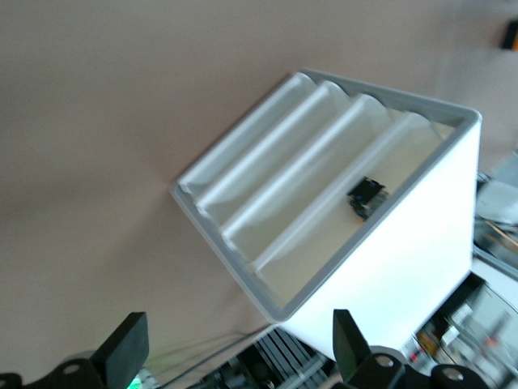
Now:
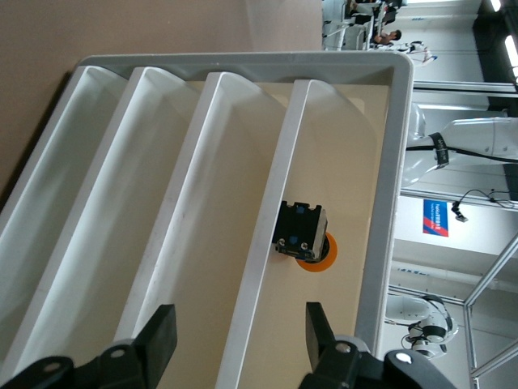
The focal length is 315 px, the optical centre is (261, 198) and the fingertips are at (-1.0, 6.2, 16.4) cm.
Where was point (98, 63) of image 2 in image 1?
[307, 73]
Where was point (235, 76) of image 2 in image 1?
[374, 100]
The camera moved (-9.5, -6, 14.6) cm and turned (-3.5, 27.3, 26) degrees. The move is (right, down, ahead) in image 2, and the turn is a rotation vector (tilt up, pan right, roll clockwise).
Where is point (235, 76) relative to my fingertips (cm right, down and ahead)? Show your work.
Same point in image 1: (374, 100)
Lens distortion: small
Without the rotation = (374, 100) rotated by (3.5, -27.3, -26) degrees = (166, 75)
Shift in x = 166 - 235 = -69 px
Pixels from centre = 166 - 261 = -95 px
Depth = (focal length * move right - pixels from centre * move ahead) / shift = (315 * (-9.5) - (-95) * 14.6) / (-69) = (-2992.5 - (-1387)) / (-69) = -1605.5 / (-69) = 23.3 cm
Right of the camera = (x - centre x) * depth / focal length = (235 - 261) * 23.3 / 315 = -1.9 cm
Down from the camera = (y - centre y) * depth / focal length = (76 - 198) * 23.3 / 315 = -9.0 cm
Offset = (right, down, depth) - fingertips = (-1.9, -9.0, 23.3) - (-1.0, 6.2, 16.4) = (-0.9, -15.2, 6.9) cm
Between the fingers? no
